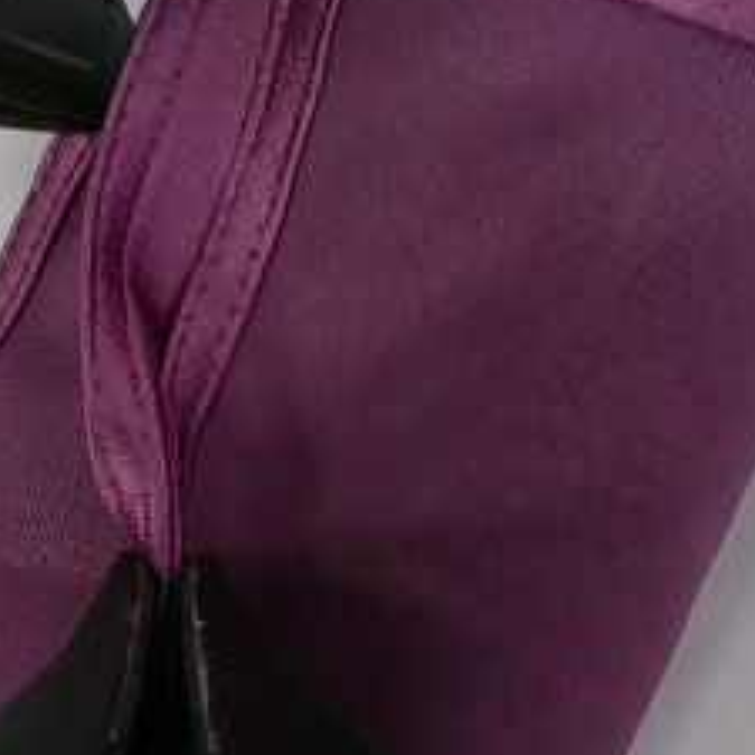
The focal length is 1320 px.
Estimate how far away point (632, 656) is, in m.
0.136
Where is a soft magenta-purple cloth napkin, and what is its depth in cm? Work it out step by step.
Pixel: (417, 300)
Edges: (14, 237), (714, 553)
Size in the image = √((714 - 14)² + (553 - 237)²) = 768 px
True size ≈ 8.9 cm
Distance from the camera = focal length × true size / size in the image = 1320 × 8.9 / 768 = 15.3 cm
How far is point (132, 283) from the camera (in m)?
0.152
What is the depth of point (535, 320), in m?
0.136
